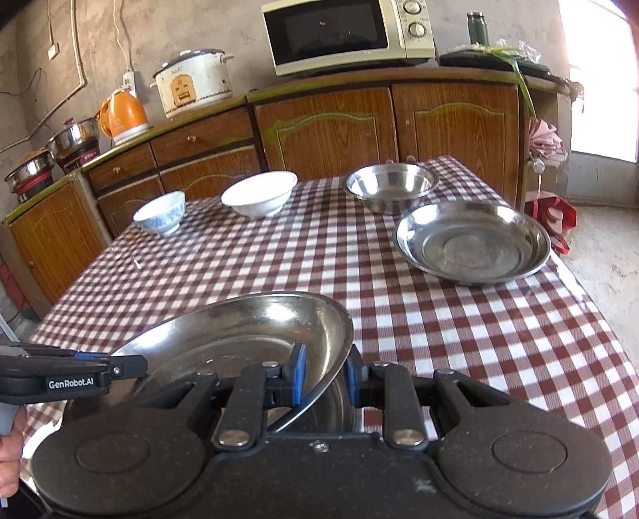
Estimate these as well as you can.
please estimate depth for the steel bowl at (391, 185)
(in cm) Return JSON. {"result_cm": 53.5}
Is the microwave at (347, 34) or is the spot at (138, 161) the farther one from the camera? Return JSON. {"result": "spot at (138, 161)"}
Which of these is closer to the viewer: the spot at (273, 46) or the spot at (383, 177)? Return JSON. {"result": "spot at (383, 177)"}
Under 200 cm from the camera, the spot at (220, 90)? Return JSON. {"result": true}
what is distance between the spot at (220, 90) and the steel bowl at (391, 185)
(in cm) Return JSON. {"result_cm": 76.6}
